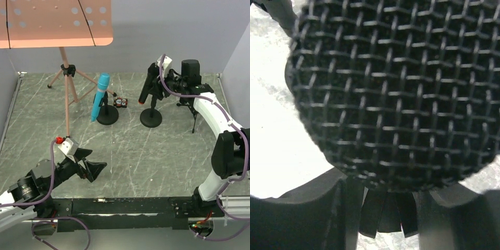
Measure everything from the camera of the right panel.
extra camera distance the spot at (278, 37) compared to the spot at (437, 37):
367 mm
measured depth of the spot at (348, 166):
63 mm
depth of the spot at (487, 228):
31 mm
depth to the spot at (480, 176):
346 mm
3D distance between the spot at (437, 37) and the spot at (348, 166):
41 mm
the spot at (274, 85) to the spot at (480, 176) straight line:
372 mm
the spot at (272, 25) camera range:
428 mm
